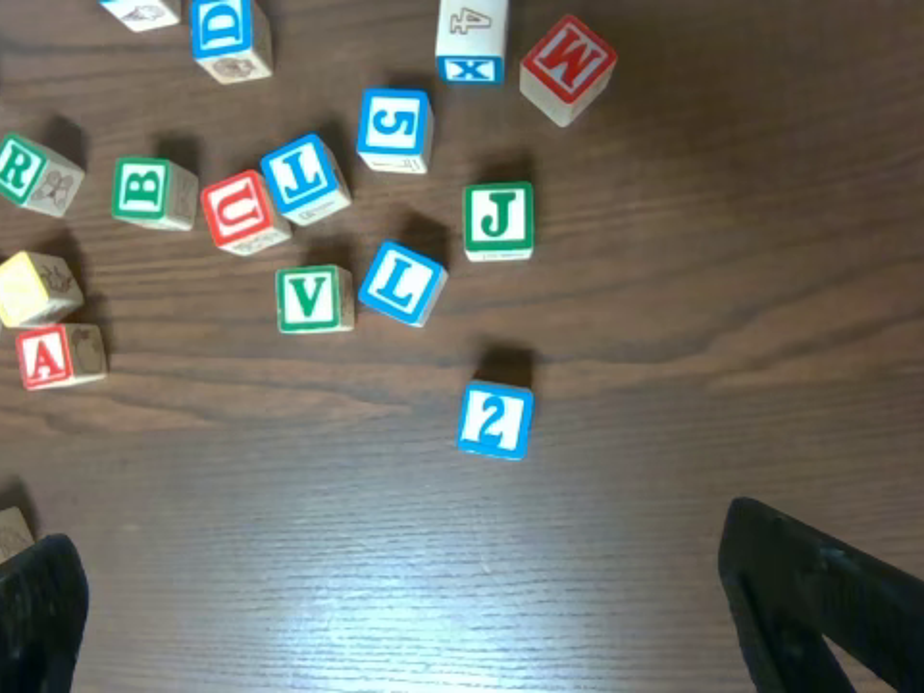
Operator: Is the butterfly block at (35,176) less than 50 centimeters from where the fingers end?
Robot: Yes
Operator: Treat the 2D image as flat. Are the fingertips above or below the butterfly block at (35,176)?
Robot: Below
